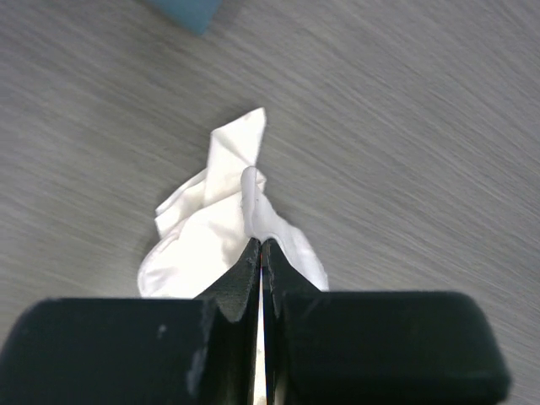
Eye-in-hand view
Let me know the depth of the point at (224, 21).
Roughly 26.9 cm
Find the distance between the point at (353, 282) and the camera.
Roughly 34.5 cm
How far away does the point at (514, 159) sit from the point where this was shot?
Roughly 37.3 cm
